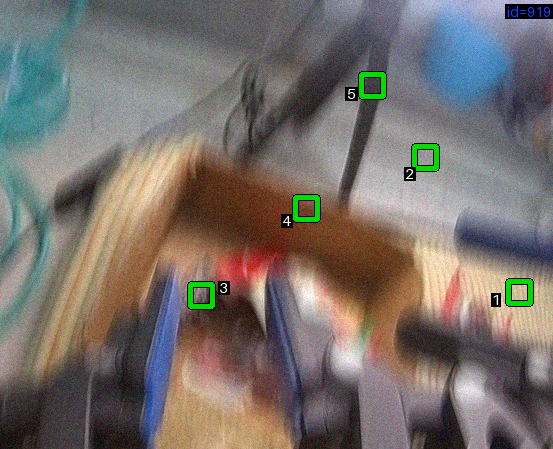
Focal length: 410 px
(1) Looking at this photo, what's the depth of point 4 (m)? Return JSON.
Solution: {"value_m": 0.261}
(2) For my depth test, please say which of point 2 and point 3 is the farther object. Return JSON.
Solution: {"value": "point 2"}
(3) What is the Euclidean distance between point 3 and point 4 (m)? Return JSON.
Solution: {"value_m": 0.085}
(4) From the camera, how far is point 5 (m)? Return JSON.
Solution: {"value_m": 0.297}
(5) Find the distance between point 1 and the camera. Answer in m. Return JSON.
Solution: {"value_m": 0.383}
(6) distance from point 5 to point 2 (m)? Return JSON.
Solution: {"value_m": 0.201}
